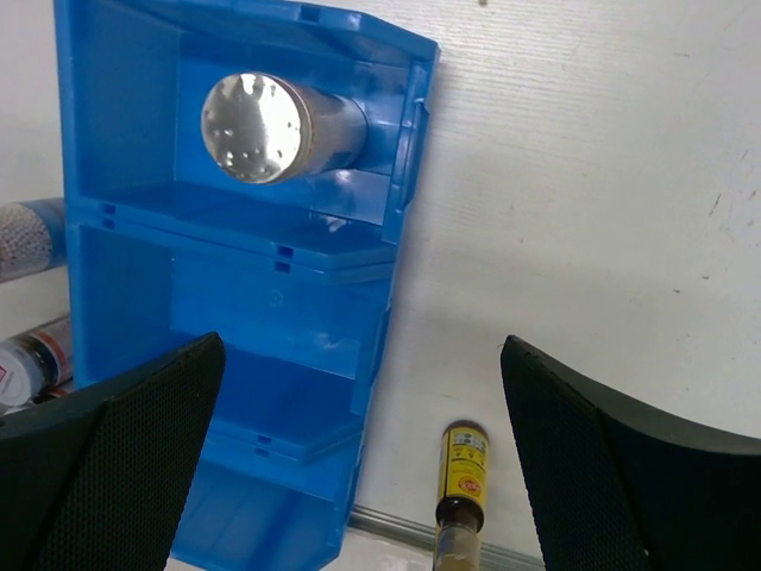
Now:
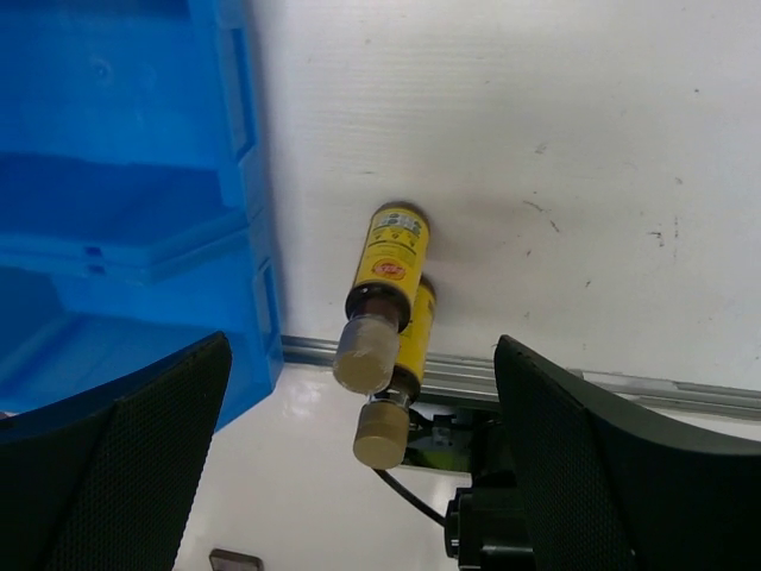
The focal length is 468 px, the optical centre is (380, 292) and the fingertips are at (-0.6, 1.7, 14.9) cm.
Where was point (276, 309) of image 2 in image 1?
[356, 485]
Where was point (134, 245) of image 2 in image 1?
[292, 439]
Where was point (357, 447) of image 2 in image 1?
out of view
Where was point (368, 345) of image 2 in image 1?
[463, 550]
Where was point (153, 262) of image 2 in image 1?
[305, 455]
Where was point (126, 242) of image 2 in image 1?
[288, 436]
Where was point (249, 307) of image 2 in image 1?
[344, 485]
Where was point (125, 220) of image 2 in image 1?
[282, 414]
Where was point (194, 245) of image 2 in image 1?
[330, 443]
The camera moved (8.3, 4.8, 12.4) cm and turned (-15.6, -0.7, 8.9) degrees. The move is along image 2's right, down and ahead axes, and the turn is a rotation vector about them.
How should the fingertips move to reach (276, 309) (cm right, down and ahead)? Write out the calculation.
Match in image 1: (356, 485)
Lens distortion: small
Without the rotation = (356, 485) rotated by (15.6, 0.7, -8.9) degrees = (382, 349)
Shift in x = 382 − 276 = 106 px
Pixels from centre = 382 − 380 = 2 px
Depth = (focal length × move right − pixels from centre × move ahead) / shift = (468 × 8.3 − 2 × 12.4) / 106 = (3884.4 − 24.8) / 106 = 3859.6 / 106 = 36.4 cm
Right of the camera = (x − centre x) × depth / focal length = (276 − 380) × 36.4 / 468 = -8.1 cm
Down from the camera = (y − centre y) × depth / focal length = (309 − 292) × 36.4 / 468 = 1.3 cm
From the fingertips = (right, down, depth) − fingertips = (-8.1, 1.3, 36.4) − (-0.6, 1.7, 14.9) = (-7.5, -0.4, 21.5) cm
Would closing now pinch that exact spot? no
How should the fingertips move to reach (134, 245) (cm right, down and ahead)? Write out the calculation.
Match in image 1: (292, 439)
Lens distortion: small
Without the rotation = (292, 439) rotated by (15.6, 0.7, -8.9) degrees = (315, 318)
Shift in x = 315 − 134 = 181 px
Pixels from centre = 315 − 380 = -65 px
Depth = (focal length × move right − pixels from centre × move ahead) / shift = (468 × 8.3 − (-65) × 12.4) / 181 = (3884.4 − (-806)) / 181 = 4690.4 / 181 = 25.9 cm
Right of the camera ≈ -13.8 cm
Down from the camera ≈ -2.6 cm
From the fingertips = (right, down, depth) − fingertips = (-13.8, -2.6, 25.9) − (-0.6, 1.7, 14.9) = (-13.2, -4.3, 11.0) cm
Would closing now pinch that exact spot? no
